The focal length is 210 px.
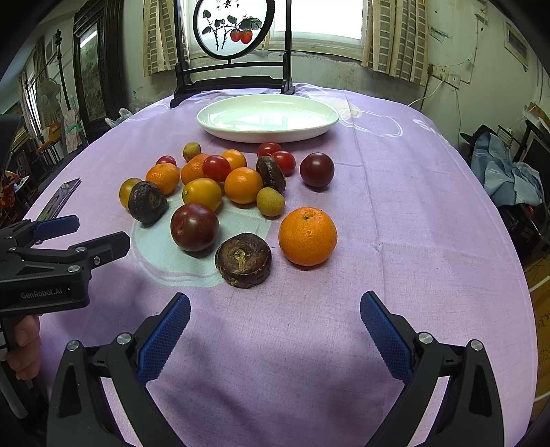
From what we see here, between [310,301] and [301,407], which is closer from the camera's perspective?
[301,407]

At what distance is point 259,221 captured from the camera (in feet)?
0.661

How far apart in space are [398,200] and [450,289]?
4.80 inches

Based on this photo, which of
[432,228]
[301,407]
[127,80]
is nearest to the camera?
[301,407]

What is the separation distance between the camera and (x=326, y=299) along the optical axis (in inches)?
5.84

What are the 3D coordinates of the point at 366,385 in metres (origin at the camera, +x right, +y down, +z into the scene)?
(0.059, 0.100, 0.104)

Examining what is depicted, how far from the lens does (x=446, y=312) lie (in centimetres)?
12.9

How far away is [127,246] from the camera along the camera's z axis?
0.127 metres

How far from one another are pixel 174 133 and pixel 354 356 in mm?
444

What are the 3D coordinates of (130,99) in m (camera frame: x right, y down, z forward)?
(-1.153, -1.066, 1.116)

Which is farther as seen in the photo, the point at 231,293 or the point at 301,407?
the point at 231,293

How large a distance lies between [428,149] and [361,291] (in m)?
0.365

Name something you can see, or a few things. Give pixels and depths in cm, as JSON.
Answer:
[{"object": "dark plum", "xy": [194, 227], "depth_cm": 15.4}, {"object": "orange", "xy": [308, 236], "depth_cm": 14.7}, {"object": "passion fruit", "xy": [243, 260], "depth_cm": 15.0}]

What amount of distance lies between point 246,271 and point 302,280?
0.044 meters

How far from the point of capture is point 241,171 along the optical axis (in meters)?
0.199

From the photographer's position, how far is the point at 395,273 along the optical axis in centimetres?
15.9

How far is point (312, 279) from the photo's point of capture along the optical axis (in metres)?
0.160

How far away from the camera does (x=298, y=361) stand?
0.120 meters
